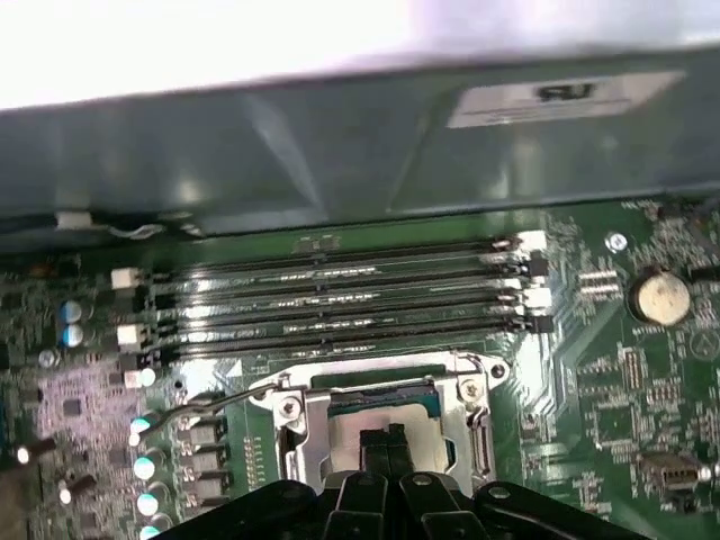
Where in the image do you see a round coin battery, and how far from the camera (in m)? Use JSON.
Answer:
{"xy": [658, 298], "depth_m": 0.171}

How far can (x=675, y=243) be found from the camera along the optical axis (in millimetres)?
178

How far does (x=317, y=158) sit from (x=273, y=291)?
9.3 cm

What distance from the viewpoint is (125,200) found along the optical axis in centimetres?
12.2

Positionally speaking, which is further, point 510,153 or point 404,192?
point 404,192

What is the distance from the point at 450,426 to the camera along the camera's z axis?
170 mm

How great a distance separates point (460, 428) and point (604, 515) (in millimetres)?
71

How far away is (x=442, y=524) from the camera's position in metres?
0.087

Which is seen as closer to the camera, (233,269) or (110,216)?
(110,216)

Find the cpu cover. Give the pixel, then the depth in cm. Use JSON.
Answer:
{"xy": [471, 419], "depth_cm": 17.1}

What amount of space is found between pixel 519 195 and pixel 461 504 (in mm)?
99

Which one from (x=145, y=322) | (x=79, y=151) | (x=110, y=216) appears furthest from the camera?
(x=145, y=322)

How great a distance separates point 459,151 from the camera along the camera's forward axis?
91 mm

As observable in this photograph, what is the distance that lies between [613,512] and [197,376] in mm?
175

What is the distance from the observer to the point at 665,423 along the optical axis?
0.581 ft

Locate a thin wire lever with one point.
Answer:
[214,403]

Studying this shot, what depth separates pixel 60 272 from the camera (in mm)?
175

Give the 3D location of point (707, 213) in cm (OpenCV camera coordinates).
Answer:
(14.0, -2.5, 17.6)

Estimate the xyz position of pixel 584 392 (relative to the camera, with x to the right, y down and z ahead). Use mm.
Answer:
(90, 47, 177)

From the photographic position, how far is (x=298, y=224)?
17.2cm
